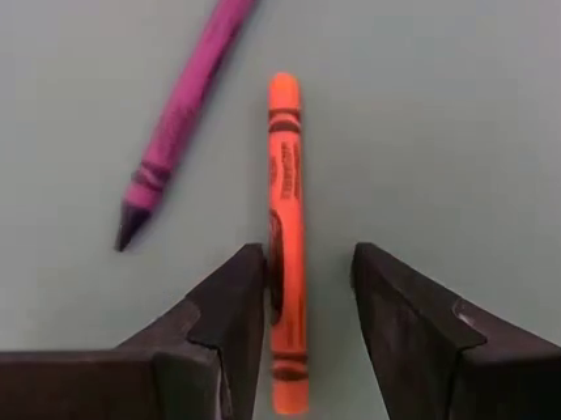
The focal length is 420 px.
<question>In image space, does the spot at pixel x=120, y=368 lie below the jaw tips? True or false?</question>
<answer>True.</answer>
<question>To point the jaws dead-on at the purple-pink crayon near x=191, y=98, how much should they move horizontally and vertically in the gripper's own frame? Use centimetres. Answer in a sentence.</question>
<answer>The in-plane displacement from the gripper axis to the purple-pink crayon near x=191, y=98 amounts to 3.3 cm to the left and 3.9 cm up.</answer>
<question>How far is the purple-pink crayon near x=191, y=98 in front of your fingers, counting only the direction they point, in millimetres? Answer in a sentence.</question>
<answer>For the fingertips to be even with the purple-pink crayon near x=191, y=98, the arm must advance 29 mm.</answer>
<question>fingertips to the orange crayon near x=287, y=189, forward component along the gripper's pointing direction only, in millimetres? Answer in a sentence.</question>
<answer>In the gripper's forward direction, the gap from the tips to the orange crayon near x=287, y=189 measures 11 mm.</answer>
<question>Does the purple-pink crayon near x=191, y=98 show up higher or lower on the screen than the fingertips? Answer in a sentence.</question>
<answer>The purple-pink crayon near x=191, y=98 is higher in the photo.</answer>
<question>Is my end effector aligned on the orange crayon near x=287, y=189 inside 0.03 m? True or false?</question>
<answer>True.</answer>
